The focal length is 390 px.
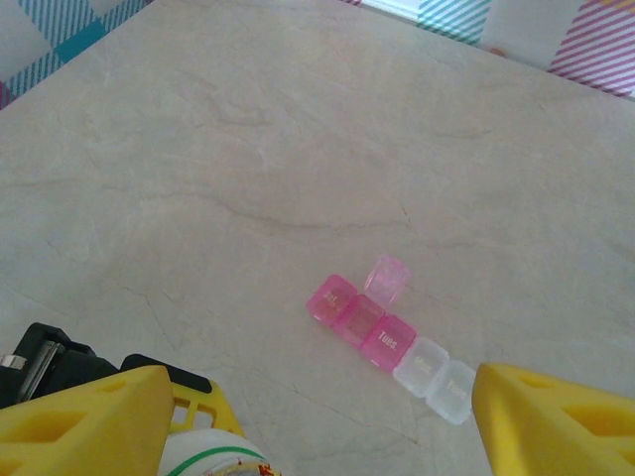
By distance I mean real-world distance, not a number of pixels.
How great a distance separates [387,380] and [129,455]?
0.263 meters

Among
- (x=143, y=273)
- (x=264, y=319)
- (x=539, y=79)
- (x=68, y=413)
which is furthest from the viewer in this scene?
(x=539, y=79)

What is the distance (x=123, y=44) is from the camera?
552mm

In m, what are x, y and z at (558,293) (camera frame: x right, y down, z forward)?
(0.208, 0.046, 0.329)

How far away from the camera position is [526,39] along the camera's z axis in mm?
444

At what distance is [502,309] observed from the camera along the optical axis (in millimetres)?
326

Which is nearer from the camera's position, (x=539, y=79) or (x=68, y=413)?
(x=68, y=413)

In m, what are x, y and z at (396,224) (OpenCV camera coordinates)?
(0.080, -0.014, 0.374)

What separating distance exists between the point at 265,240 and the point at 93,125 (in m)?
0.285

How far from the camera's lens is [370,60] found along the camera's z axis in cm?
48.6

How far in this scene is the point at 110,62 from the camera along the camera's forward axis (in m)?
0.534

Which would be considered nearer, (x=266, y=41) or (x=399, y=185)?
(x=399, y=185)

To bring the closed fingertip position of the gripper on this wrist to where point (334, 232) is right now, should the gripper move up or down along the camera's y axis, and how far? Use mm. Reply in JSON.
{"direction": "up", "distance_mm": 42}

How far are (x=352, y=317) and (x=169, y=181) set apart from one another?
0.830 feet

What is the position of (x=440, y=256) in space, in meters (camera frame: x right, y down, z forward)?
(0.116, 0.015, 0.355)

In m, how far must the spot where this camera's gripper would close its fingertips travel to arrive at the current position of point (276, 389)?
0.240

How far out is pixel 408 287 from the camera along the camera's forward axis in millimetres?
344

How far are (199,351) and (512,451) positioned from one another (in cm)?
29.8

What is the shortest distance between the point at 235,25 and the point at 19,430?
58.9cm

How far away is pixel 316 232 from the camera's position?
0.378 m

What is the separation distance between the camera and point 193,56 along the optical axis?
525mm

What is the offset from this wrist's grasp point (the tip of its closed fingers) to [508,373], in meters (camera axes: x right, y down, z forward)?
(0.040, -0.007, -0.012)

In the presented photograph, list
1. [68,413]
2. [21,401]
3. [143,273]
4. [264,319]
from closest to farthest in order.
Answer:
[68,413] → [21,401] → [264,319] → [143,273]

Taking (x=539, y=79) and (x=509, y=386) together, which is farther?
(x=539, y=79)

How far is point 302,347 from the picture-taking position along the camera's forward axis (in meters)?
0.328

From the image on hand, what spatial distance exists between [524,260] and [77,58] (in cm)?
62.4

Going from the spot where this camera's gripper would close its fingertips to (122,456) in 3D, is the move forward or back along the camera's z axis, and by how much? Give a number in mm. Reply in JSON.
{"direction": "back", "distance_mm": 20}
